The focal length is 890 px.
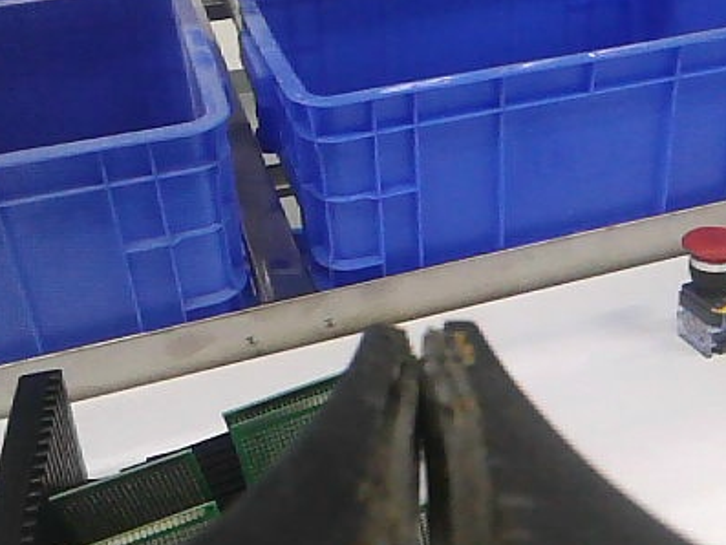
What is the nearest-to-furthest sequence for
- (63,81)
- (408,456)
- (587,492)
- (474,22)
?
(587,492), (408,456), (63,81), (474,22)

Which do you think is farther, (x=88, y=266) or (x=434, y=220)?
(x=434, y=220)

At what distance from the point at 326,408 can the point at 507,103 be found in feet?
1.755

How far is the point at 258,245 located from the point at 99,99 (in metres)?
0.250

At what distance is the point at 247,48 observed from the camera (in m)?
0.727

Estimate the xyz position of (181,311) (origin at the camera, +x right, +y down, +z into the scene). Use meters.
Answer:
(-0.124, 0.026, 0.634)

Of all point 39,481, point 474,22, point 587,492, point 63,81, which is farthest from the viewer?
point 474,22

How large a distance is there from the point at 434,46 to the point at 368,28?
7.4 centimetres

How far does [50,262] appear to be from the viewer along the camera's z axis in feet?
1.925

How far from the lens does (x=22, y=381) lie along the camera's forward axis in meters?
0.482

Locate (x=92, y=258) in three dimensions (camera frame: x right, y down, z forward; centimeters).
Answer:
(-17.3, -1.0, 59.3)

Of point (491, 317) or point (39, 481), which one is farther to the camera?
point (491, 317)

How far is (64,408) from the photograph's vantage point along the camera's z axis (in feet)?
1.584

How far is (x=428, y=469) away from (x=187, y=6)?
698 mm

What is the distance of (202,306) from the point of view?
2.083 feet

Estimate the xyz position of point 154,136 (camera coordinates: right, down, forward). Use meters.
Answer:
(-0.127, -0.083, 0.549)

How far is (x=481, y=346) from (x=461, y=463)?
0.082 feet

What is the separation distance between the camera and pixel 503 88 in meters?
0.601

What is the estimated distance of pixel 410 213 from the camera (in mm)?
640

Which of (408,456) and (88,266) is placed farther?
(88,266)

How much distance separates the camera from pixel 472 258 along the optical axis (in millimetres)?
667

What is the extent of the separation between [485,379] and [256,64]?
0.634m

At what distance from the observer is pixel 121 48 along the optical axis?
2.674ft
